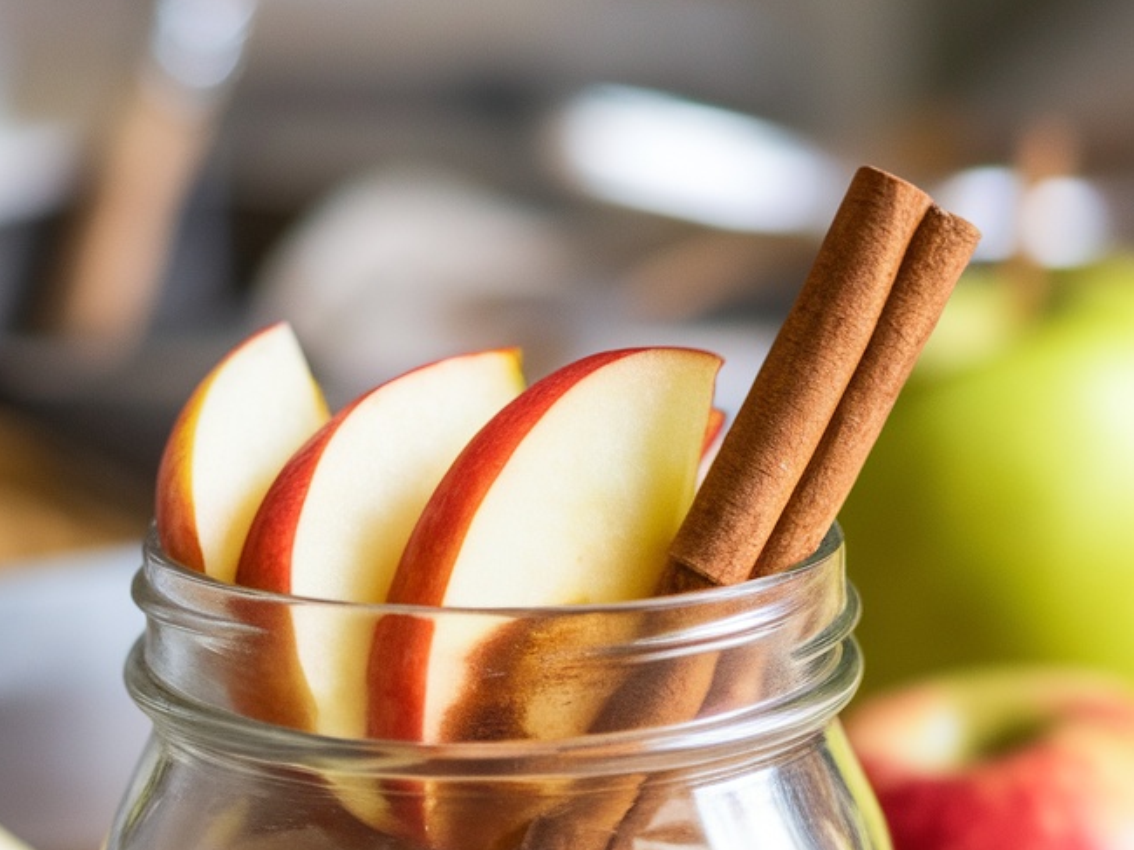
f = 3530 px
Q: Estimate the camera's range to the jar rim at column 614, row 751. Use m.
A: 0.340
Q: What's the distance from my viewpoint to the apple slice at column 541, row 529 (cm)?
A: 34.3
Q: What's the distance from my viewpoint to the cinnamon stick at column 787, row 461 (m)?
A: 0.348
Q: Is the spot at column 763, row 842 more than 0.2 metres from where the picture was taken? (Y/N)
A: Y
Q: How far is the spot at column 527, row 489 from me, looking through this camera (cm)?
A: 34.1
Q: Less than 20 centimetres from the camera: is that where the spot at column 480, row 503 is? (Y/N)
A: N
